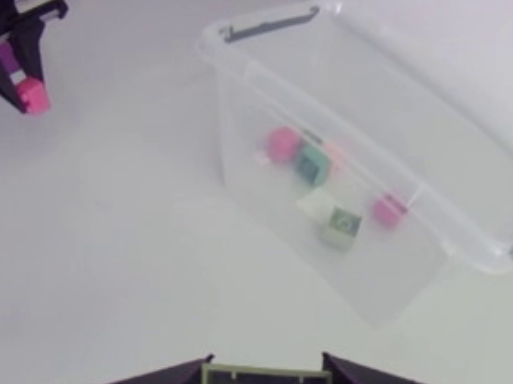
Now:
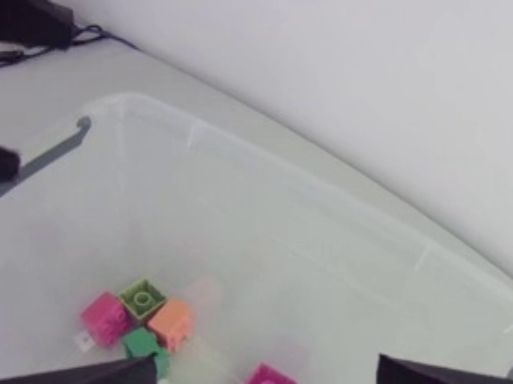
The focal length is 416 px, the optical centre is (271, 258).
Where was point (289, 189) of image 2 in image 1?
[436, 67]
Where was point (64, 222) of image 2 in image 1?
[284, 66]
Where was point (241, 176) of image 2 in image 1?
[408, 57]
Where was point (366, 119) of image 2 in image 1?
[463, 65]
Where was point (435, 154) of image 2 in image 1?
[510, 97]
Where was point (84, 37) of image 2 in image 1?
out of view
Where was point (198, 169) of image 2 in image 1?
[380, 51]
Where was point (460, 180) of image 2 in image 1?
out of view
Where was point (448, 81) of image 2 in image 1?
out of view
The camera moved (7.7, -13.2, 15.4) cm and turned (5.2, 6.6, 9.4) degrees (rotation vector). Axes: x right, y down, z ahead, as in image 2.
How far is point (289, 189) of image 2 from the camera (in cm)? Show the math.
In image 1: (436, 67)
Lens distortion: too large to triangulate
Depth by eye ≈ 22.0 cm
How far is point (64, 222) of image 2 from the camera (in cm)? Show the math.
In image 1: (284, 66)
Lens distortion: too large to triangulate
Depth by eye ≈ 25.6 cm
